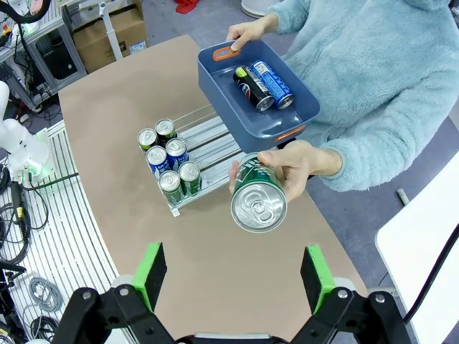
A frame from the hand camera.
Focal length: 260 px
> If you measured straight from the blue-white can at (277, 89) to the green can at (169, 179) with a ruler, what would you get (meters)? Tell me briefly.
About 0.334 metres, straight-line.
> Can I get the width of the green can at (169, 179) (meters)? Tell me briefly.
roughly 0.048 metres
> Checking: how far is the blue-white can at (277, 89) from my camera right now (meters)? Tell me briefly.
0.579 metres from the camera.
